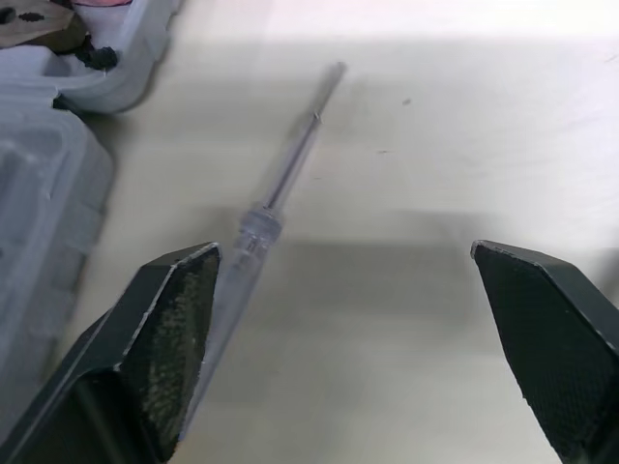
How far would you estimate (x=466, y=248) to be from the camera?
111mm

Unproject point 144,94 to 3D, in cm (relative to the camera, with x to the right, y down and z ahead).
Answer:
(-6.1, -5.1, 14.1)

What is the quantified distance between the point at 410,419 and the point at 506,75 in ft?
0.371

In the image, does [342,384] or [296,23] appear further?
[296,23]

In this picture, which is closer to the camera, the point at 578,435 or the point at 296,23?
the point at 578,435

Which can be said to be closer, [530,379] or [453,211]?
[530,379]

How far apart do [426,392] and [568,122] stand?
9.5 cm

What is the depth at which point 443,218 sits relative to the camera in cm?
11.5

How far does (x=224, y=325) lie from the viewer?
0.361 feet

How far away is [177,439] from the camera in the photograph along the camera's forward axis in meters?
0.070

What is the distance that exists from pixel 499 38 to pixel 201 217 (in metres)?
0.121

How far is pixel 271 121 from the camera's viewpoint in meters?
0.133

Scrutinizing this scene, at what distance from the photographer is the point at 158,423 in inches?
2.49

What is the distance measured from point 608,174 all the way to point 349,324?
3.53 inches

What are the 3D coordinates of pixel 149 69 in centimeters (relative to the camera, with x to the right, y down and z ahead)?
(-5.9, -6.1, 14.1)

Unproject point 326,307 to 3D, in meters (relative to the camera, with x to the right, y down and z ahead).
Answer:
(0.005, 0.022, 0.110)

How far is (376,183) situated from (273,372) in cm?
6.5

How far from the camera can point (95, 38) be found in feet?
0.480

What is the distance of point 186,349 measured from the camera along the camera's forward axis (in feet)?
0.244

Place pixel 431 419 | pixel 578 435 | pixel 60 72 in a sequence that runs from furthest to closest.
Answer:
pixel 60 72 → pixel 431 419 → pixel 578 435

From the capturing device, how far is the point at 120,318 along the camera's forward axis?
0.200ft

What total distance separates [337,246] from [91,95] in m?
0.098

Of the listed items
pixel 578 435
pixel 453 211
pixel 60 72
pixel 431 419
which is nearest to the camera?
pixel 578 435
